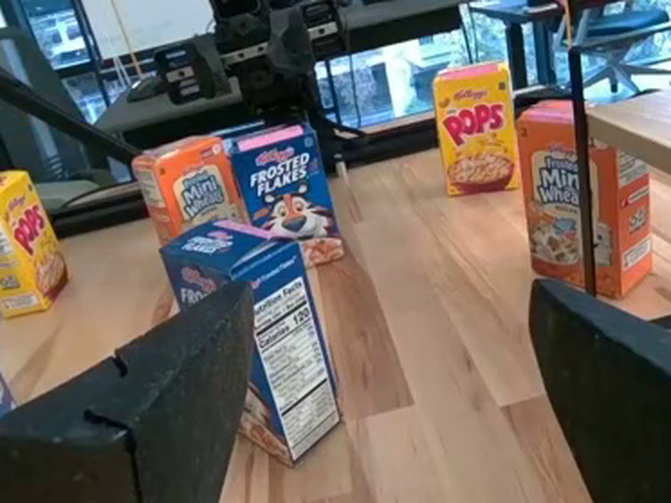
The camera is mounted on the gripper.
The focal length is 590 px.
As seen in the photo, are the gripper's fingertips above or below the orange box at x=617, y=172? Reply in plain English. In the photo, the gripper's fingertips are below the orange box at x=617, y=172.
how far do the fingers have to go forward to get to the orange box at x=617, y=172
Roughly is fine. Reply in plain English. Looks like 24 cm.
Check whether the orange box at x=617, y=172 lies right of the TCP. Yes.
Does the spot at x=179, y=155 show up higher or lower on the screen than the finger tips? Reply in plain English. In the 2D image, the spot at x=179, y=155 appears higher than the finger tips.
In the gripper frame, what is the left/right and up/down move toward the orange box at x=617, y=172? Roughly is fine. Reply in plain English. Move the gripper 16 cm to the right and 5 cm down.
